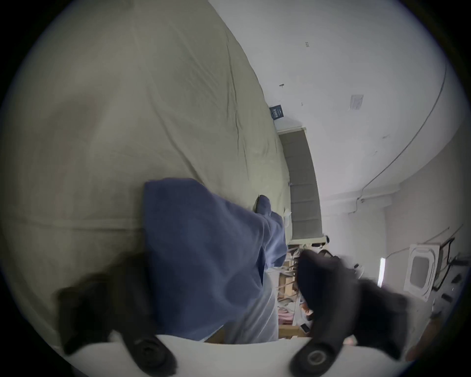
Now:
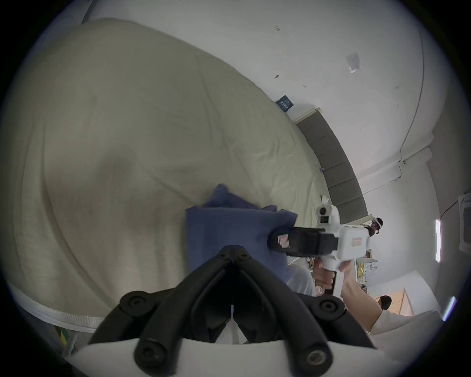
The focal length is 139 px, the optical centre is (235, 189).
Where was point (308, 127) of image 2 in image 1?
[289, 141]
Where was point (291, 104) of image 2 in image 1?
[281, 115]
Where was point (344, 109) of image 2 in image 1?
[327, 137]
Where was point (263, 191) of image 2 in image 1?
[254, 190]
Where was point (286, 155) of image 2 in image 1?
[270, 161]
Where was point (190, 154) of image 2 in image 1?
[207, 120]
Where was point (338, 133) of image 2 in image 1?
[312, 156]
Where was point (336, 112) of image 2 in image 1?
[318, 137]
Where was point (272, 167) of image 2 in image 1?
[261, 168]
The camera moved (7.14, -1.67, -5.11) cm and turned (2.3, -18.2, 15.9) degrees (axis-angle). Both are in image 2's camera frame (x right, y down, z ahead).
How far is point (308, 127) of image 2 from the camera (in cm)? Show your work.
In image 1: (289, 141)
Lens distortion: too large to triangulate
Estimated depth ≈ 121.6 cm
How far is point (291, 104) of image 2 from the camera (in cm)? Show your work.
In image 1: (281, 115)
Lens distortion: too large to triangulate
Estimated depth ≈ 118.2 cm
